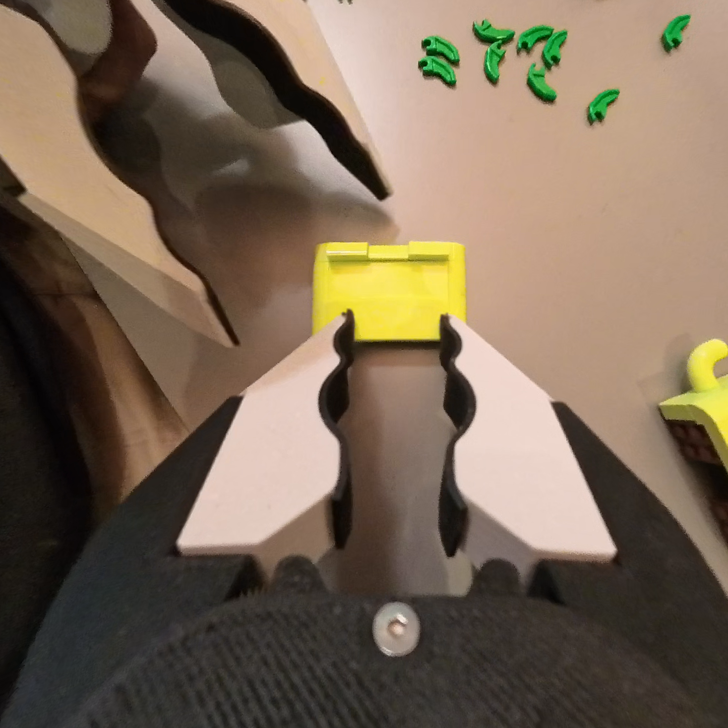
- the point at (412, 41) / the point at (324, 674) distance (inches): 9.0
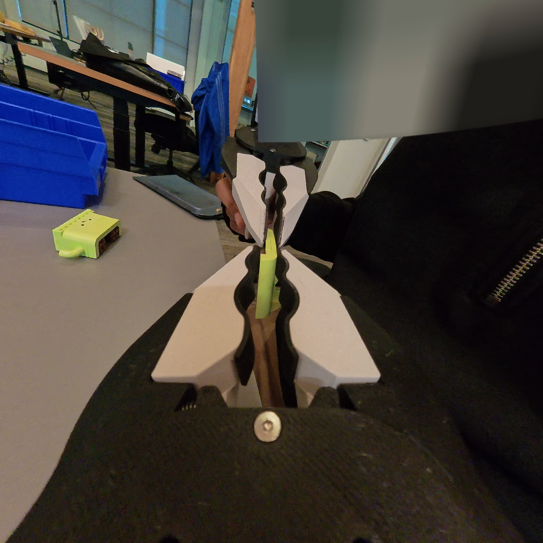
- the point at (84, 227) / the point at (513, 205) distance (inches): 15.4
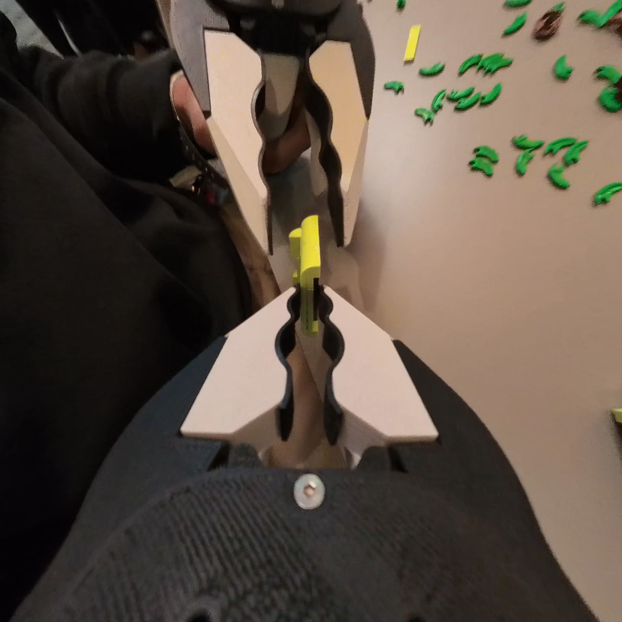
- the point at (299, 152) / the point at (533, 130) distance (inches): 6.7
